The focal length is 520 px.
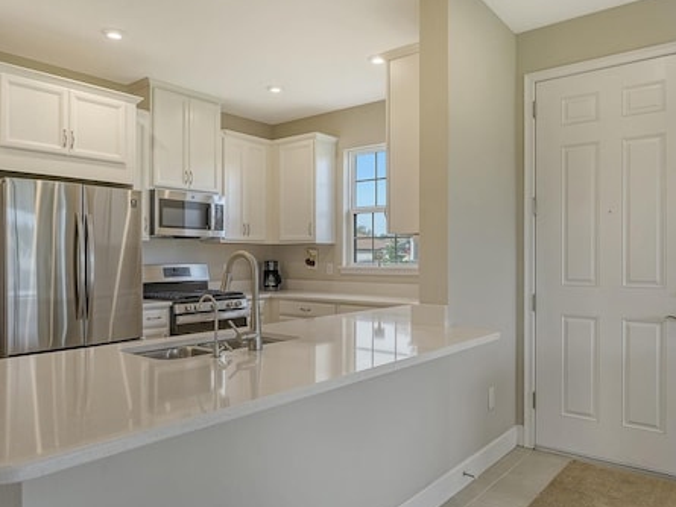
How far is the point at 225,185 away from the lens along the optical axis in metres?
4.72

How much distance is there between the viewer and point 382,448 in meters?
2.20

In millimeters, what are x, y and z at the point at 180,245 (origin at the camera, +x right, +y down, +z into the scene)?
(-1429, -75, 4694)

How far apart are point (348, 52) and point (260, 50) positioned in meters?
0.60

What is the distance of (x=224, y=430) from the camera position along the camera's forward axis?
158 cm

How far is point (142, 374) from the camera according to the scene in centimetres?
148

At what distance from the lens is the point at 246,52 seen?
3.58 meters

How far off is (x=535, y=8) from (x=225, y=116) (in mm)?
3040

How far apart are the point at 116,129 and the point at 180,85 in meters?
0.78

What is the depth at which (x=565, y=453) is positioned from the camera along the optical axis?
3.16 m

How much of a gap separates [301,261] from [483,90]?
285 centimetres

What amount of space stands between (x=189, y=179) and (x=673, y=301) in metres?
3.53

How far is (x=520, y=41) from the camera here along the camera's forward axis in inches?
131

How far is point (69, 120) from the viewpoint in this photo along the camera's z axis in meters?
3.43

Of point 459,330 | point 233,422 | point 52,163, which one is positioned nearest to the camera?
point 233,422

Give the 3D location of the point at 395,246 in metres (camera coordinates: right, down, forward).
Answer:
(0.53, -0.06, 4.70)

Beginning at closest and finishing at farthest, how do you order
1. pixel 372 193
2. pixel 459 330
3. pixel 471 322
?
1. pixel 459 330
2. pixel 471 322
3. pixel 372 193

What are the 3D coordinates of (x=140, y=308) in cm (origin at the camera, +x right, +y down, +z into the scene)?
(-138, 39, 362)

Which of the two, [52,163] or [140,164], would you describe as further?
[140,164]

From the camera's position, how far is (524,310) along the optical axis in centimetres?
331

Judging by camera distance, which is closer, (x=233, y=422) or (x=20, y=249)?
(x=233, y=422)

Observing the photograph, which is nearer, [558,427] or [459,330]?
[459,330]

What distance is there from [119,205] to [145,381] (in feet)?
7.93
